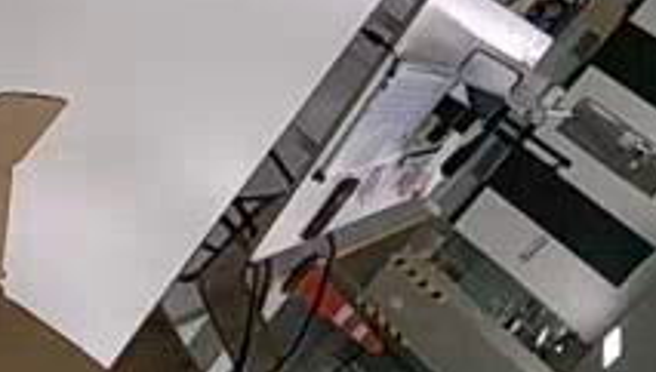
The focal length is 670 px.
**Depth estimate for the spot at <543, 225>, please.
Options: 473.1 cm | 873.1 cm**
873.1 cm

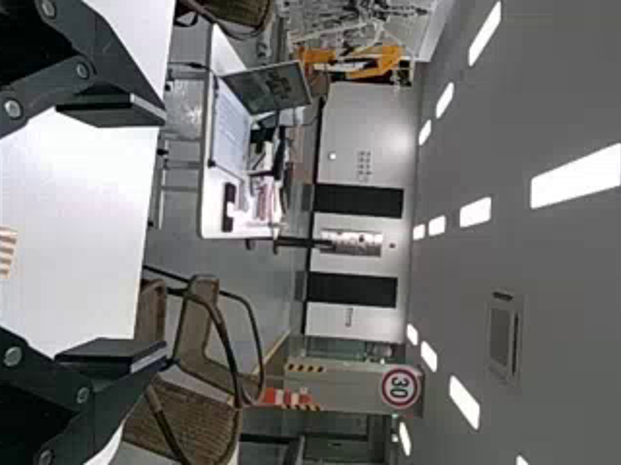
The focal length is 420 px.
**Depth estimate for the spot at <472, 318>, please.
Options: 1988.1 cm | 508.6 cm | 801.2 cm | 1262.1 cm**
508.6 cm

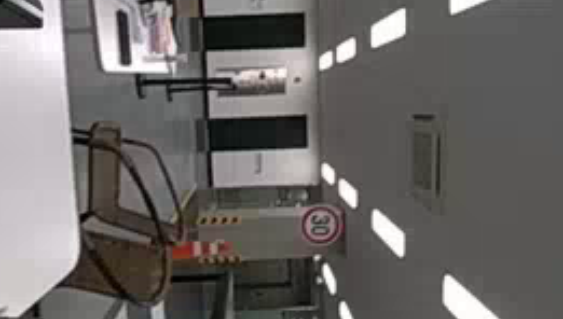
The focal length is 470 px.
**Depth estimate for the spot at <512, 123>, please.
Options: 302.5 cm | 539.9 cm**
302.5 cm

